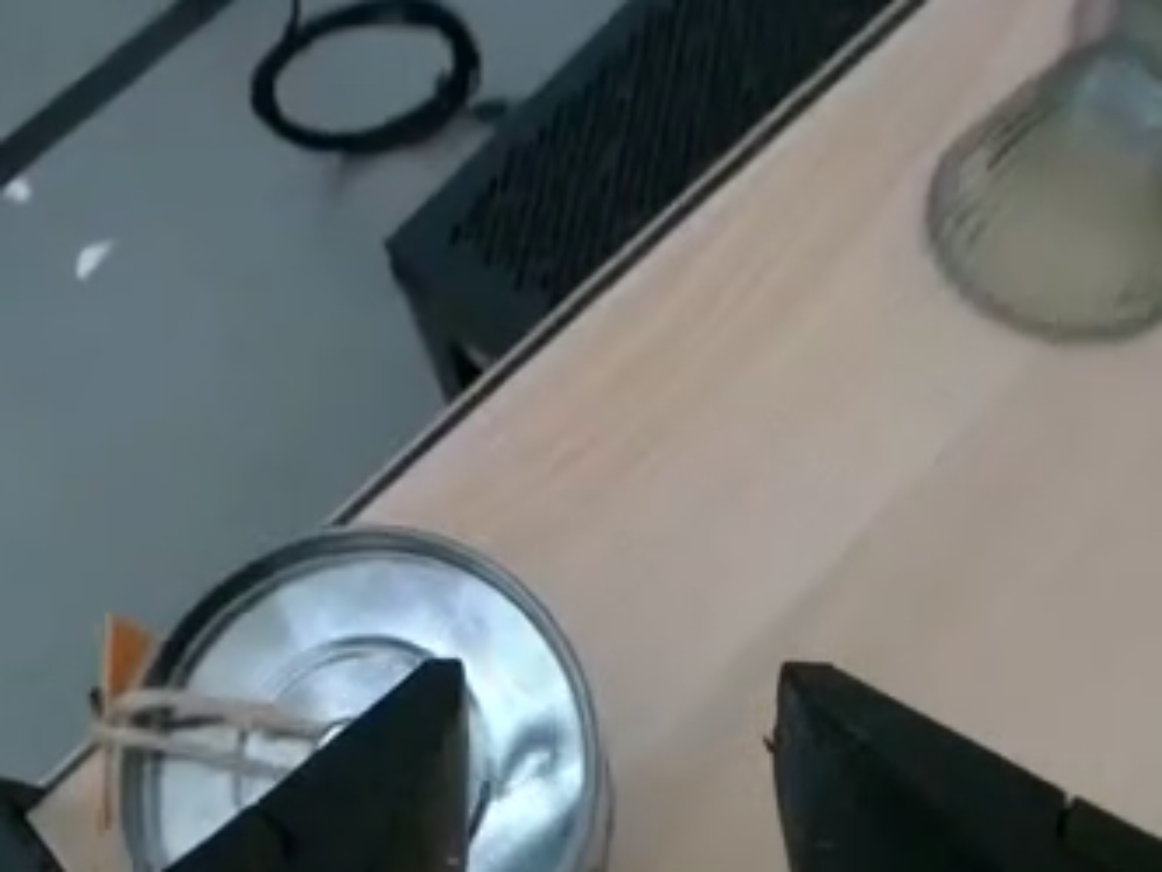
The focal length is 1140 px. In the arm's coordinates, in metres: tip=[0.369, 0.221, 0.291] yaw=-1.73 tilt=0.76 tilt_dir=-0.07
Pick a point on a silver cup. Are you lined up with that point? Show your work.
Silver cup: at (523, 775)
Going straight down, the gripper lands at: (611, 794)
Error right in the picture ≈ -0.014 m
Error up in the picture ≈ 0.003 m
Picture right, in the arm's axes = (cos(yaw), sin(yaw)) = (cos(-1.73), sin(-1.73)) = (-0.159, -0.987)
Picture up, in the arm's axes = (-sin(yaw), cos(yaw)) = (0.987, -0.159)
Move = error right × picture right + error up × picture up = -0.014 × (-0.159, -0.987) + 0.003 × (0.987, -0.159) = (0.005, 0.013) m
Target = tip + move = (0.369, 0.221) + (0.005, 0.013) = (0.374, 0.234) m
Distance to move = √(0.005² + 0.013²) = 0.014 m
Lined up (within 0.02 m)? 0.014 < 0.02, so yes
